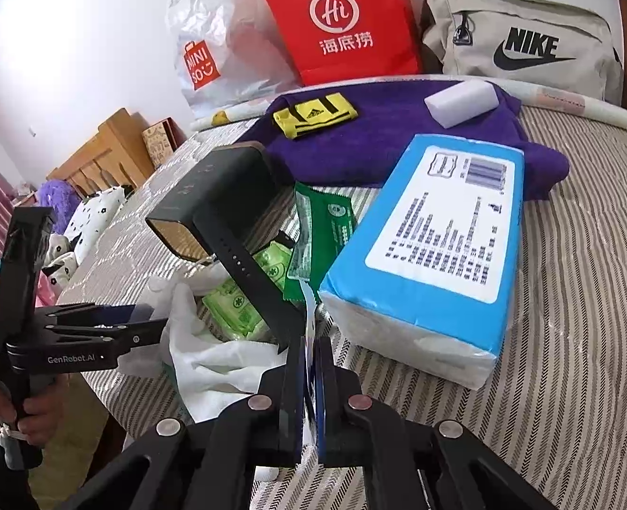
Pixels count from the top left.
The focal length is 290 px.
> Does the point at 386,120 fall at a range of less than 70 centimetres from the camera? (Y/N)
Y
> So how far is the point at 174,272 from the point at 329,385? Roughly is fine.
25 centimetres or so.
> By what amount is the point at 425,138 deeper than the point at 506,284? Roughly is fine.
That's about 9 centimetres.
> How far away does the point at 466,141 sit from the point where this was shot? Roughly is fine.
Depth: 18 centimetres.
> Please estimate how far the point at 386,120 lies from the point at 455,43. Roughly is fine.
Straight line: 20 centimetres.
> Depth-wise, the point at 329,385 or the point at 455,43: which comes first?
Going with the point at 329,385.
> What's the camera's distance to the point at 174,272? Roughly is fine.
The depth is 28 centimetres.
